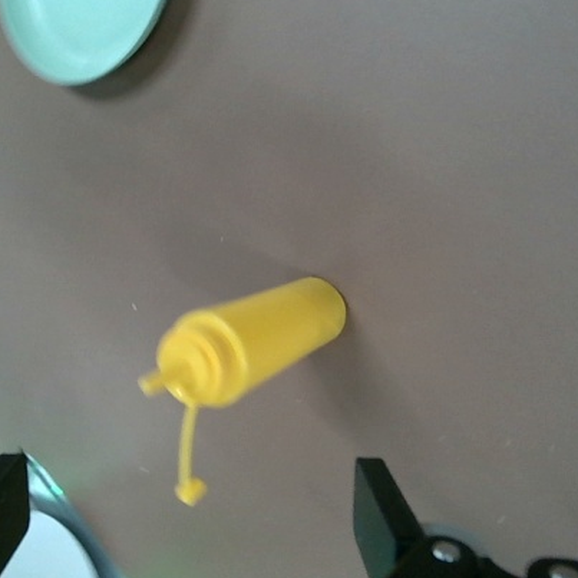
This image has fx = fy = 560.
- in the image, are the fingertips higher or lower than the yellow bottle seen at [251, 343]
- Lower
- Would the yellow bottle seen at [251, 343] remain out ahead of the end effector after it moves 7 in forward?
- No
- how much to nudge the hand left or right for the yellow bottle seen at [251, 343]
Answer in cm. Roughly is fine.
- Right 2 cm
